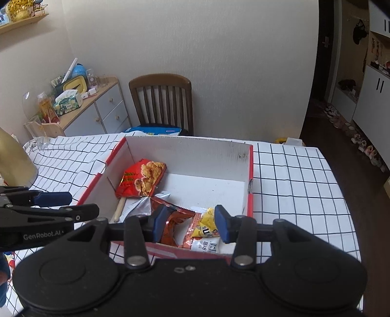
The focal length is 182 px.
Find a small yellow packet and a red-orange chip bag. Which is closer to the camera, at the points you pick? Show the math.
Small yellow packet: at (207, 223), depth ≈ 27.6 cm
Red-orange chip bag: at (141, 180), depth ≈ 36.0 cm
Depths: 27.6 < 36.0
Closer: small yellow packet
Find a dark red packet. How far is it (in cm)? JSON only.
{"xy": [174, 222], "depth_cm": 29.8}
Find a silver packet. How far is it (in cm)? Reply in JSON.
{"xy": [139, 205], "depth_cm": 33.9}
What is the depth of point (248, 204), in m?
0.248
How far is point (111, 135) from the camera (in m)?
0.595
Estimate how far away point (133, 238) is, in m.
0.072
